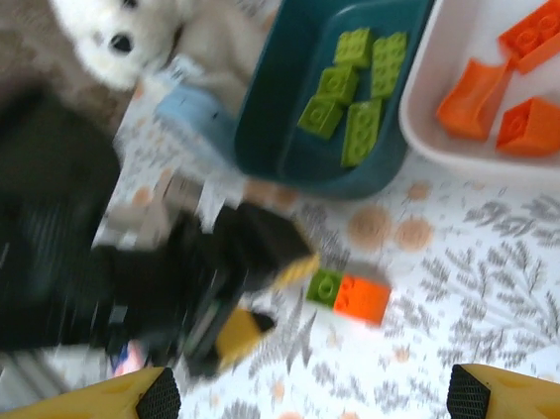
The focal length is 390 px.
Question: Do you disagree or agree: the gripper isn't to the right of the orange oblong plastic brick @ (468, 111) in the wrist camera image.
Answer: agree

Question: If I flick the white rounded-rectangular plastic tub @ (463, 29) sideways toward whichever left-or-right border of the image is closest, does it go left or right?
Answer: right

